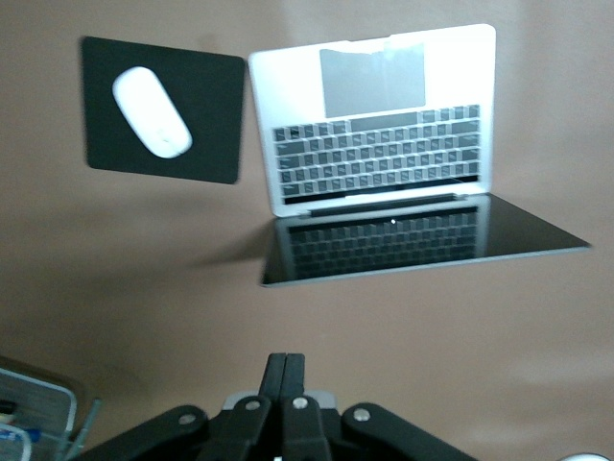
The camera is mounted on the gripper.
The span of the laptop near 378,122 from edge to edge is 20.9 cm.
